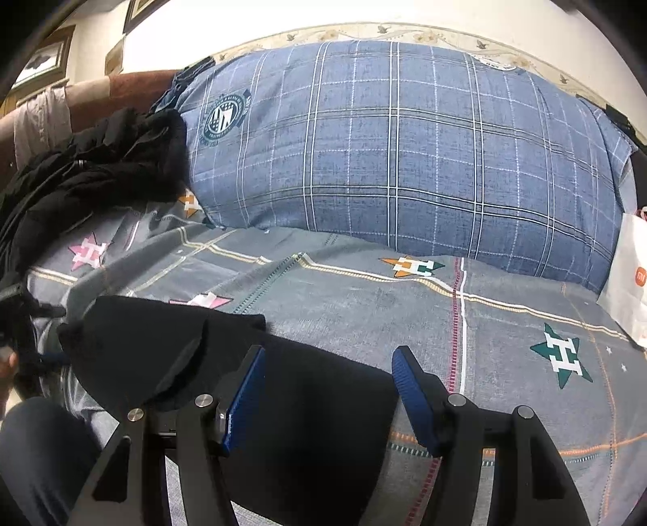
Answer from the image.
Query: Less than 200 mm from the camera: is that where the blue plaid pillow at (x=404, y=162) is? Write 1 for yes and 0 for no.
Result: 0
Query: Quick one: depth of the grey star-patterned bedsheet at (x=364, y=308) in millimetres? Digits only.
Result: 267
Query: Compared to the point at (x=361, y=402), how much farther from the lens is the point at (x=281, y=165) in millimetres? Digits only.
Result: 283
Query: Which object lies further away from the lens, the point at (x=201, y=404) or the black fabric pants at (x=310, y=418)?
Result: black fabric pants at (x=310, y=418)
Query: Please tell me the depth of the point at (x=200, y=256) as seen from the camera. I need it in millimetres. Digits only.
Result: 384
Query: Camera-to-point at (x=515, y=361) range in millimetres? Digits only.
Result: 190
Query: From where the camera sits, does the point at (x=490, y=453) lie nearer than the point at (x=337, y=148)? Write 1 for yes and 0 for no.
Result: 1
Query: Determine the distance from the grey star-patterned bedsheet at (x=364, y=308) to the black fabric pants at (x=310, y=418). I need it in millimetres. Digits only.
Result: 148
